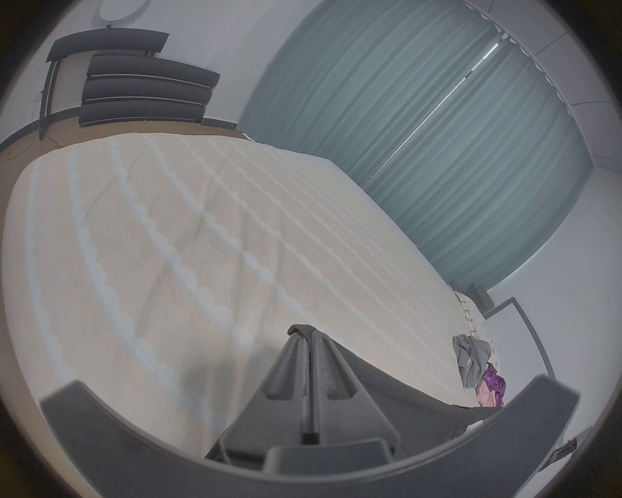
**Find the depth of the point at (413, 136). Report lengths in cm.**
107.5 cm

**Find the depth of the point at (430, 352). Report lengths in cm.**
33.7 cm

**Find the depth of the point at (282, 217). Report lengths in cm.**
32.0 cm

